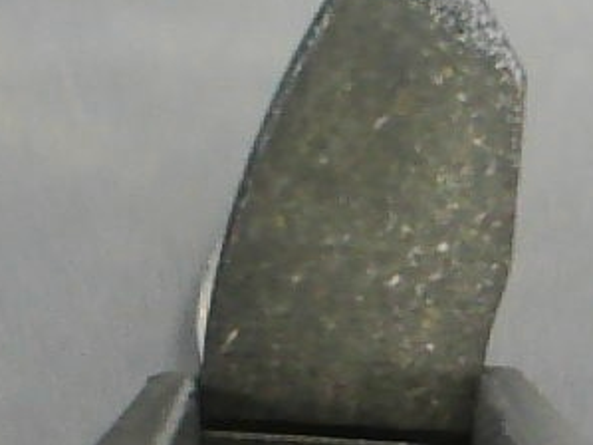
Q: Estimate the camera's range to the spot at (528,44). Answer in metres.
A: 0.553 metres
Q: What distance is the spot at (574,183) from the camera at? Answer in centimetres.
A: 46.4 centimetres
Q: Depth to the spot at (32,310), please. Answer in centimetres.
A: 42.0 centimetres
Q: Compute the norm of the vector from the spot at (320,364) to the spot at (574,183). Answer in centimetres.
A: 37.1 centimetres
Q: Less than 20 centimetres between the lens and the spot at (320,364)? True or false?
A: True
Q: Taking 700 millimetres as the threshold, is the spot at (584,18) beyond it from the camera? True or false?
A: False
